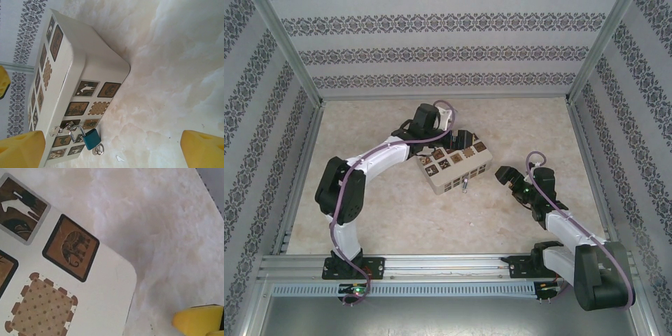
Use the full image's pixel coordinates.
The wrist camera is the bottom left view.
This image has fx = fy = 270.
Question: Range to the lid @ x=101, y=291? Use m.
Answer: About 0.202 m.

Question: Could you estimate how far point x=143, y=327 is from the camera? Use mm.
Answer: About 337 mm.

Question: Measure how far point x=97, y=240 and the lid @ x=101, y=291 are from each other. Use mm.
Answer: About 40 mm.

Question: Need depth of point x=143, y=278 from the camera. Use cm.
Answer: About 35.9 cm.

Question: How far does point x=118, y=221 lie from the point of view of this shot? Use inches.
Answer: About 14.0 in.

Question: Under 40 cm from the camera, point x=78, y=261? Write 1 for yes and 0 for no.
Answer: 1

